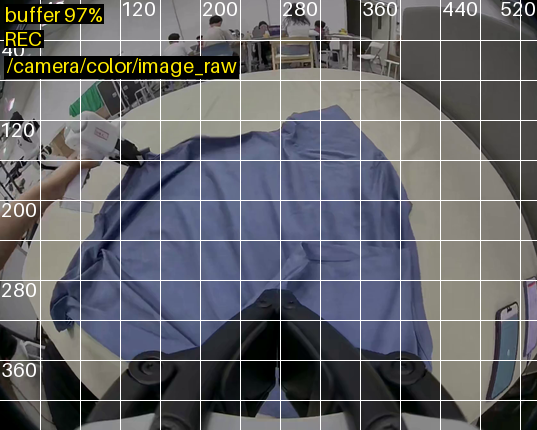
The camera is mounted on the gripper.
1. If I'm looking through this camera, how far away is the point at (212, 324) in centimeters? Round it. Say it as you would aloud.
Eighteen centimetres.
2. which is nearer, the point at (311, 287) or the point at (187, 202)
The point at (311, 287).
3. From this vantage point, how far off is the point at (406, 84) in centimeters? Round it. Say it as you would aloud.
Sixty-five centimetres.
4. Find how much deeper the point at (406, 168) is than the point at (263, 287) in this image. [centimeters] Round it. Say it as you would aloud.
Eight centimetres.
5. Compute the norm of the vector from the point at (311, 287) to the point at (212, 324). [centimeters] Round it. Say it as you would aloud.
Twelve centimetres.
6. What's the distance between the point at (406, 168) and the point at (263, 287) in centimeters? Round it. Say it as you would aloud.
Thirty-three centimetres.
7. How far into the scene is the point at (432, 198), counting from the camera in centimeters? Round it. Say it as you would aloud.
Twenty-three centimetres.
